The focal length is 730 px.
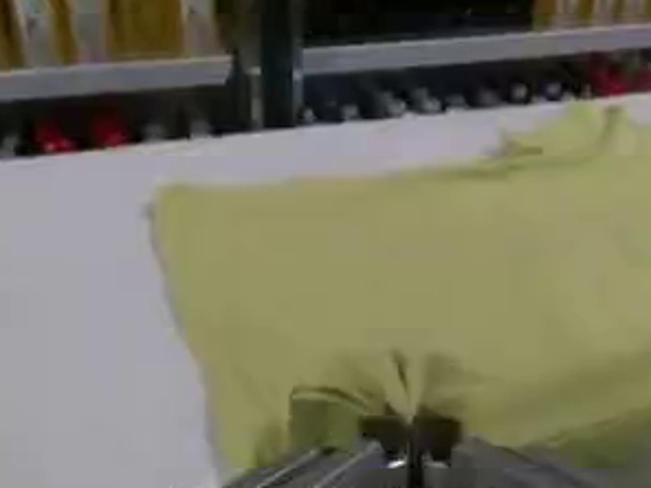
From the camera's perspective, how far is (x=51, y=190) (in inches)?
20.49

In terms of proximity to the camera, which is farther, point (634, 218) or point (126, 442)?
point (634, 218)

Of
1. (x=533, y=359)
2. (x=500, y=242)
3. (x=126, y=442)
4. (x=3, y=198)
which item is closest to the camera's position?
(x=126, y=442)

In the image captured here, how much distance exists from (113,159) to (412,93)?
0.90 m

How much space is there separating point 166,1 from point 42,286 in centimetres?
74.9

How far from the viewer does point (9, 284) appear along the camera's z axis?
0.41m

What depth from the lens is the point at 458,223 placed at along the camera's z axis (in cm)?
47.0

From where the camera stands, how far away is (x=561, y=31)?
4.001ft

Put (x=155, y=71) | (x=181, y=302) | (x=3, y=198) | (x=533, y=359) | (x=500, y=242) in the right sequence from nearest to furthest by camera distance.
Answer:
(x=533, y=359) → (x=181, y=302) → (x=500, y=242) → (x=3, y=198) → (x=155, y=71)

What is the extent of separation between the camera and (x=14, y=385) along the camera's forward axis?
334 millimetres

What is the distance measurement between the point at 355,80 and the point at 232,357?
108.2cm

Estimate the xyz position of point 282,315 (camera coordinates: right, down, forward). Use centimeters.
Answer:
(-2.1, 3.7, 37.6)

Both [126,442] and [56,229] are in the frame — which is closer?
[126,442]

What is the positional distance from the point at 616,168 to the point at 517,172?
0.08 metres

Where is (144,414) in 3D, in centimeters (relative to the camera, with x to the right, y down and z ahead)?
(-7.8, 7.4, 31.8)

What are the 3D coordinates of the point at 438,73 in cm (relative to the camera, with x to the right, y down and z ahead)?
(22.3, -33.3, 141.2)

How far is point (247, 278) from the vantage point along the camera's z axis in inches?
16.14

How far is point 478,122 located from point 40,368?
44.6 cm

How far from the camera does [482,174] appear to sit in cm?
52.9

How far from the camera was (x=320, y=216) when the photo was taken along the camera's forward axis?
47.5 centimetres

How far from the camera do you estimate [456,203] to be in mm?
490

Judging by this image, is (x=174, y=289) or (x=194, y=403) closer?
(x=194, y=403)

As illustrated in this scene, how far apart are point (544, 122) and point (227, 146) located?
11.35 inches
